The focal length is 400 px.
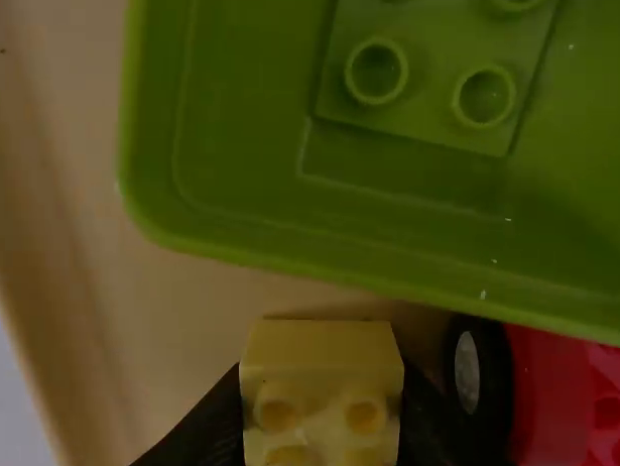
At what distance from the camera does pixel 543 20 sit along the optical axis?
60 millimetres

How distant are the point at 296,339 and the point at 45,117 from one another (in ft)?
0.238

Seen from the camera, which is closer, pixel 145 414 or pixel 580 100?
pixel 580 100

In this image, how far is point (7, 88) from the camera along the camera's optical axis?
8.5 centimetres

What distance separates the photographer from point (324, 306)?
0.306 feet

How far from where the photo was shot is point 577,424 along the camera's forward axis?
0.063 metres

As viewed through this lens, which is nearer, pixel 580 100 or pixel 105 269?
pixel 580 100

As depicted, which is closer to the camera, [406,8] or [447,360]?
[406,8]

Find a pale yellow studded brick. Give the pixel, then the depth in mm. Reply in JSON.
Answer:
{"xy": [322, 346], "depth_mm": 78}

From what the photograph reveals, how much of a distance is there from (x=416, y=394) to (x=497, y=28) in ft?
0.210

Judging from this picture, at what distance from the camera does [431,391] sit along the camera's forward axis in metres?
0.073

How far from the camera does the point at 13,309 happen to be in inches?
3.47

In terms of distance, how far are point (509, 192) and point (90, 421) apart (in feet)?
0.367

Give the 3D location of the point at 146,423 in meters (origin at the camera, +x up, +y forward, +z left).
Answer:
(-0.051, 0.105, 0.044)

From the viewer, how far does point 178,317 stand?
0.096 metres

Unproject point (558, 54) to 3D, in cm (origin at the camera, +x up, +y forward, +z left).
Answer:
(2.8, 6.1, -3.9)

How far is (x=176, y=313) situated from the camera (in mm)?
96

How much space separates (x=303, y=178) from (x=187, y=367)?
0.202 feet
